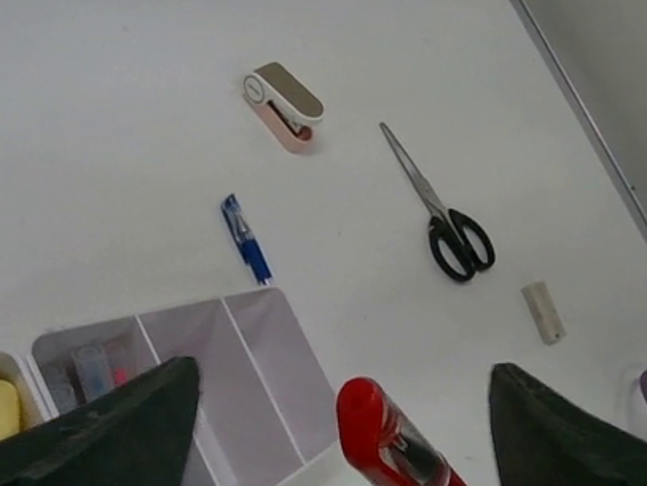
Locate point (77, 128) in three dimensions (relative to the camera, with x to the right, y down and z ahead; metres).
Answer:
(-0.156, -0.072, 0.415)

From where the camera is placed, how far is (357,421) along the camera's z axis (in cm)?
9.7

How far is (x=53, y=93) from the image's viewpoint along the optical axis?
418mm

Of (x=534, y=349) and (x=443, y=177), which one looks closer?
(x=534, y=349)

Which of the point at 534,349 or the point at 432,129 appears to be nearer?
the point at 534,349

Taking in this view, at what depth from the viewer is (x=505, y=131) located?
0.64 m

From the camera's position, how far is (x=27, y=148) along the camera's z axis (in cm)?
39.4

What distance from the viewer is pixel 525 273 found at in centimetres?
55.8

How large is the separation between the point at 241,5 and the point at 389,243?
0.23 m

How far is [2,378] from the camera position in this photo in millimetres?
225

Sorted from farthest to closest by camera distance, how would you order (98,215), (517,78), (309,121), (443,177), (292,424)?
(517,78)
(443,177)
(309,121)
(98,215)
(292,424)

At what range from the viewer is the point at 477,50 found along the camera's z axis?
0.67m

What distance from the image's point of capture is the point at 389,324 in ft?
1.52

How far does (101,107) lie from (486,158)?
349 millimetres

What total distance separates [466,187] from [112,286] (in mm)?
327

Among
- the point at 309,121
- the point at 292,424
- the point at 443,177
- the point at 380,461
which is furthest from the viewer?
the point at 443,177

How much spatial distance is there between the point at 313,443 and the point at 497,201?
13.05 inches

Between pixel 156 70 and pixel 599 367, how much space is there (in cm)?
45.1

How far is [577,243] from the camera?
2.016 ft

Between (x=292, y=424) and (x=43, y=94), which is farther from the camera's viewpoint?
(x=43, y=94)

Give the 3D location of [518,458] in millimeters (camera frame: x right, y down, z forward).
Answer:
(38, 42, 115)

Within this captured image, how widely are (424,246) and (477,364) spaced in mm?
105

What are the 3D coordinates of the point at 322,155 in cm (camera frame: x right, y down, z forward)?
(0.0, -6.9, 50.4)
